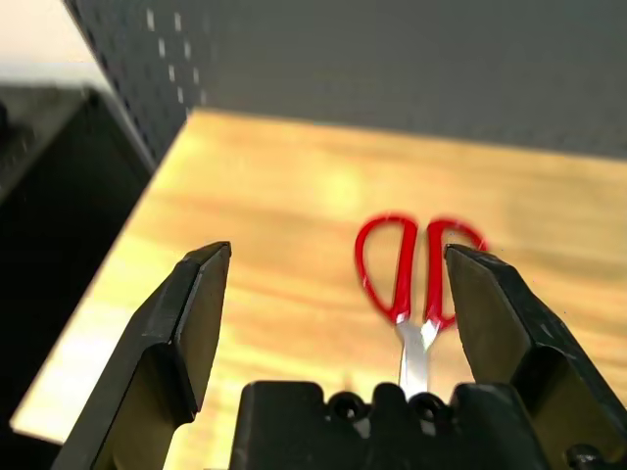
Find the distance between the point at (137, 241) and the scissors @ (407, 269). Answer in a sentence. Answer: My estimate is 20.4 centimeters.
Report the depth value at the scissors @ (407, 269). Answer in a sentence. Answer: It's about 26.7 centimeters away.
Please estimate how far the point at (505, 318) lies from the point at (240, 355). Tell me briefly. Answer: Around 19.0 centimeters, point to point.
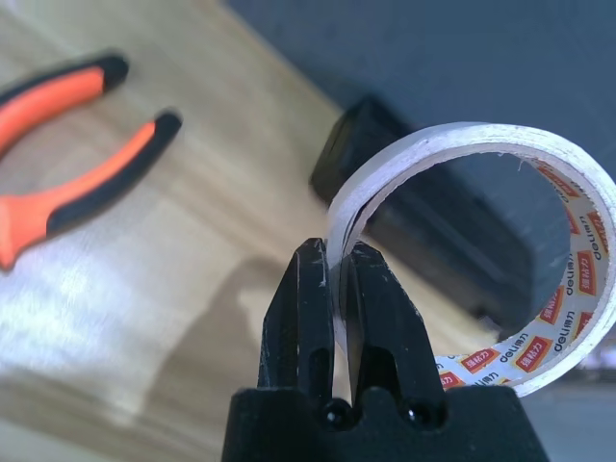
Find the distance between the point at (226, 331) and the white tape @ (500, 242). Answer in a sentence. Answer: My estimate is 20.8 centimeters.
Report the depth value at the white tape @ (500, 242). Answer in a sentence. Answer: It's about 27.6 centimeters away.
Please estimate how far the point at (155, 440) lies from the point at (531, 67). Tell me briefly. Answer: Around 25.6 centimeters, point to point.
